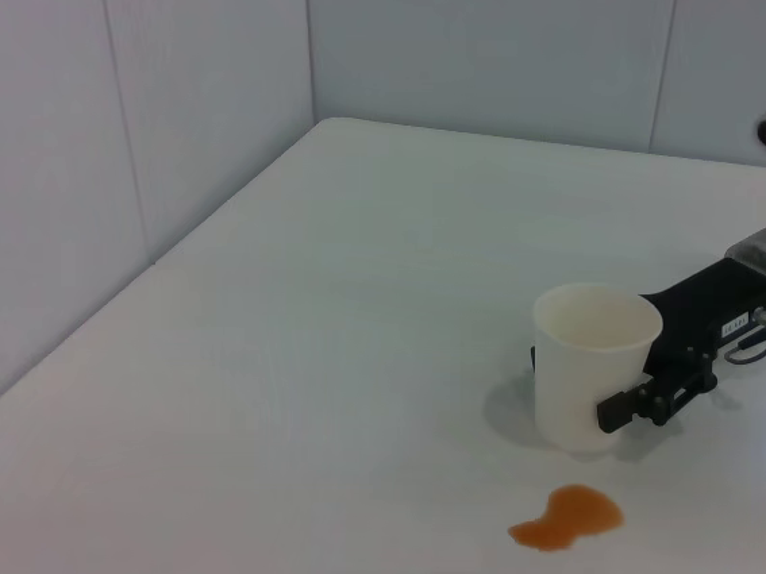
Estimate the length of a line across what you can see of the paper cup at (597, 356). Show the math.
Physical span ≈ 9.8 cm
Endpoints: (597, 284), (597, 451)
Span in pixels = 451 - 284 = 167 px
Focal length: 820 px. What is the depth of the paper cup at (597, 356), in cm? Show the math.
Distance = focal length · physical span / span in pixels = 820 · 9.8 / 167 = 48.1 cm
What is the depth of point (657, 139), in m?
0.857
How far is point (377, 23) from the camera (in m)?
0.840
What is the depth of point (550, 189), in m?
0.790
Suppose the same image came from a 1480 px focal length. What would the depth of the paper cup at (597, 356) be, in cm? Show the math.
Distance = focal length · physical span / span in pixels = 1480 · 9.8 / 167 = 86.9 cm
